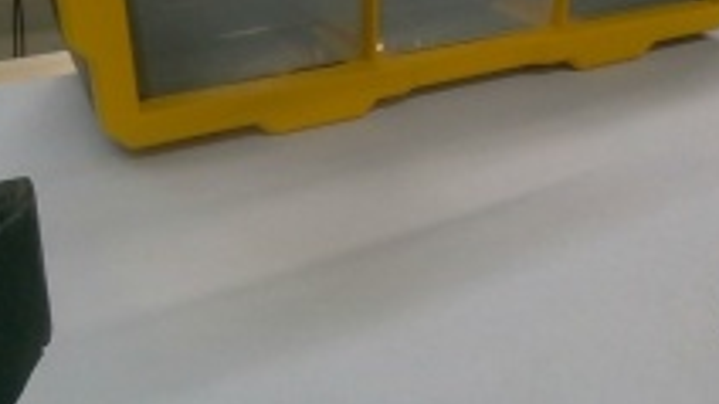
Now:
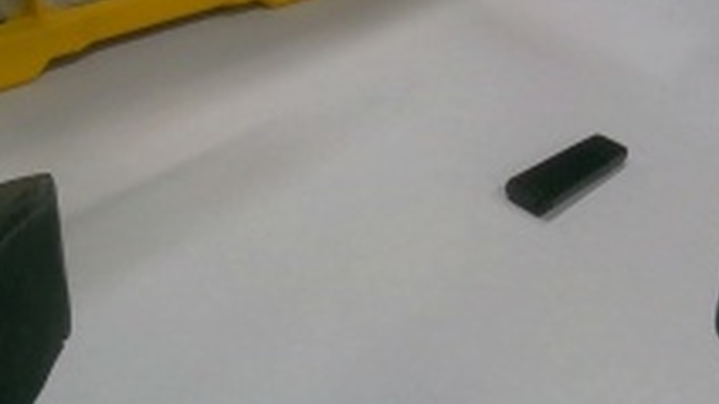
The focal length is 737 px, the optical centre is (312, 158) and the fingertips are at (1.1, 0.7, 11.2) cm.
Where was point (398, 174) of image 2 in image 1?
out of view
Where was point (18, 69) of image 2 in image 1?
[351, 105]
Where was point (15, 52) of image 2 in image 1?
[350, 90]
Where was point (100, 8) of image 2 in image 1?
[425, 57]
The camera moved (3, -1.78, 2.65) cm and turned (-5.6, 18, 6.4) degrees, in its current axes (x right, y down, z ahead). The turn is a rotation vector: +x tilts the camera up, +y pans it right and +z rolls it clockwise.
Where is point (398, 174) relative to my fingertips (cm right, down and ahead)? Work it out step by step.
In image 1: out of view, so can't triangulate
Depth ≈ 28.5 cm
Right of the camera = (x - centre x) * depth / focal length = (398 - 312) * 28.5 / 737 = 3.3 cm
Down from the camera = (y - centre y) * depth / focal length = (174 - 158) * 28.5 / 737 = 0.6 cm
From the fingertips = (right, down, depth) - fingertips = (3.3, 0.6, 28.5) - (1.1, 0.7, 11.2) = (2.2, -0.1, 17.3) cm
Would the fingertips close on that exact spot? no
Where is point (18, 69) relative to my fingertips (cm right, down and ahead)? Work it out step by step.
In image 1: (351, 105)
Lens distortion: small
Corrected for the turn = (351, 105) rotated by (5.6, -18, -6.4) degrees = (103, 37)
Parallax in x = 103 - 18 = 85 px
Pixels from centre = 103 - 312 = -209 px
Depth = (focal length * move right - pixels from centre * move ahead) / parallax = (737 * 3 - (-209) * 2.65) / 85 = (2211 - (-553.85)) / 85 = 2764.85 / 85 = 32.5 cm
Right of the camera = (x - centre x) * depth / focal length = (18 - 312) * 32.5 / 737 = -13.0 cm
Down from the camera = (y - centre y) * depth / focal length = (69 - 158) * 32.5 / 737 = -3.9 cm
From the fingertips = (right, down, depth) - fingertips = (-13.0, -3.9, 32.5) - (1.1, 0.7, 11.2) = (-14.1, -4.6, 21.3) cm
Would the fingertips close on that exact spot? no
